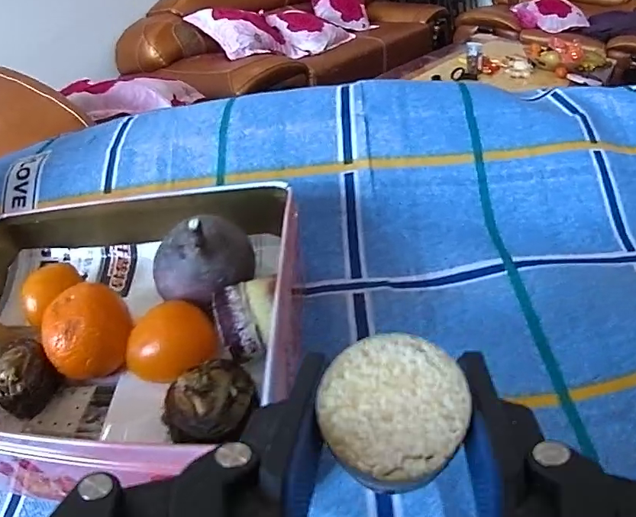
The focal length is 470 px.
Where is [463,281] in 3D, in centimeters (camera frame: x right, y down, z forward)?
(7.3, 1.2, 23.0)

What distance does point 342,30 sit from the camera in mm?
2412

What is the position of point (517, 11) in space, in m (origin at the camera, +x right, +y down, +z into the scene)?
(1.359, -1.775, 2.770)

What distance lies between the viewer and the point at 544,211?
253 millimetres

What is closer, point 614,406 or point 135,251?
point 614,406

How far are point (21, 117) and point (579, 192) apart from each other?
1.050 m

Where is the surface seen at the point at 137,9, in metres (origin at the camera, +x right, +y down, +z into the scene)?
(-1.027, -1.317, 2.150)

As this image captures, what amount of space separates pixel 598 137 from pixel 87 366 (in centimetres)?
31.9

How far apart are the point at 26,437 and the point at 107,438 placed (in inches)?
2.02

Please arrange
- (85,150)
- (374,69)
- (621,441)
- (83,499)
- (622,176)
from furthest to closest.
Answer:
(374,69)
(85,150)
(622,176)
(621,441)
(83,499)

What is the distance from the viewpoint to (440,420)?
0.293 feet

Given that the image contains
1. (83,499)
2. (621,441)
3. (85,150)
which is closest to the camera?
(83,499)

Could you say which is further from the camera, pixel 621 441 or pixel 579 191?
pixel 579 191

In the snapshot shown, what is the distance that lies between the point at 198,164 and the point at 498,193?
0.607ft

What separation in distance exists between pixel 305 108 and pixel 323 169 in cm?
4.6

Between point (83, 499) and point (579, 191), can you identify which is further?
point (579, 191)

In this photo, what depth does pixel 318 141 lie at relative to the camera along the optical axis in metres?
0.282

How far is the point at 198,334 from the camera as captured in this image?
0.188 meters

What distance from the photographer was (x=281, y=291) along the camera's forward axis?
0.561 ft

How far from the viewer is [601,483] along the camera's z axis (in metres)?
0.063

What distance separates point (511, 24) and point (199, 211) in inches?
126.22

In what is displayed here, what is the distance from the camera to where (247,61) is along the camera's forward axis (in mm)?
1876

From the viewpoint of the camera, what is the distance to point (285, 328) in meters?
0.165
